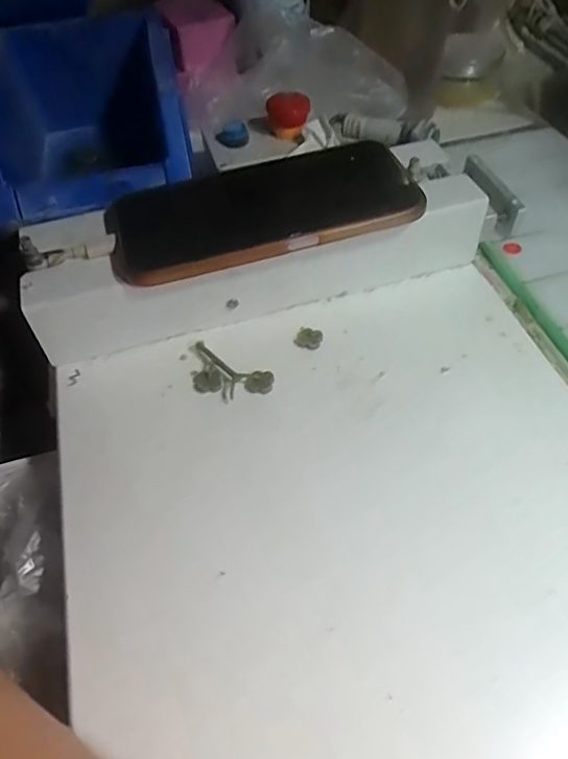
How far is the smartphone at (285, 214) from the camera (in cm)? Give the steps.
Opposite edges: (110, 260), (418, 186)
Physical span parallel to the image plane ≈ 17.2 cm
Apparent span = √((418 - 110)² + (260 - 186)²) = 317 px
Focal length ≈ 580 px
Depth = focal length · physical span / apparent span = 580 · 17.2 / 317 = 31.5 cm
